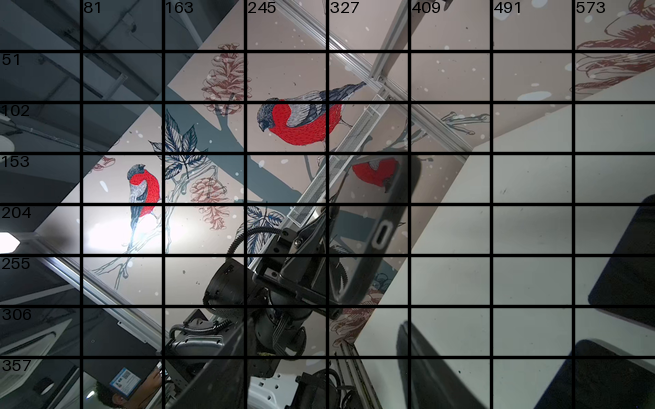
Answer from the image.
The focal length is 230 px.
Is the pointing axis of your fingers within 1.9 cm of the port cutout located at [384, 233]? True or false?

False

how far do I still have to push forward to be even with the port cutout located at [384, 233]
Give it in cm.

1.8 cm

